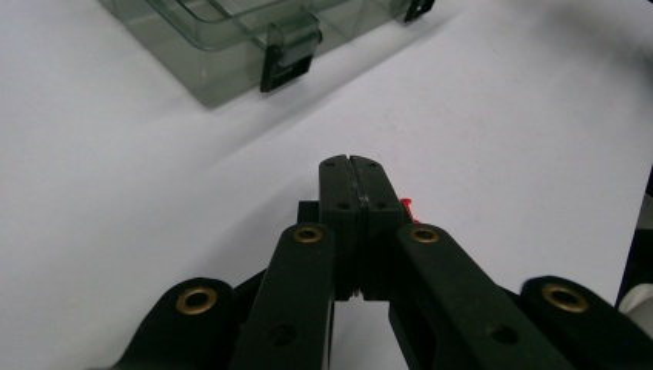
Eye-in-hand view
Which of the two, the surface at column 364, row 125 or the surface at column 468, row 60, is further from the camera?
surface at column 468, row 60
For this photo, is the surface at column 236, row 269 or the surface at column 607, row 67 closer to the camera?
surface at column 236, row 269
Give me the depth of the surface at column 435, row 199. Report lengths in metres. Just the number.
0.148
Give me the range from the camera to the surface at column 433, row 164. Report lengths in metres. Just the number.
0.158
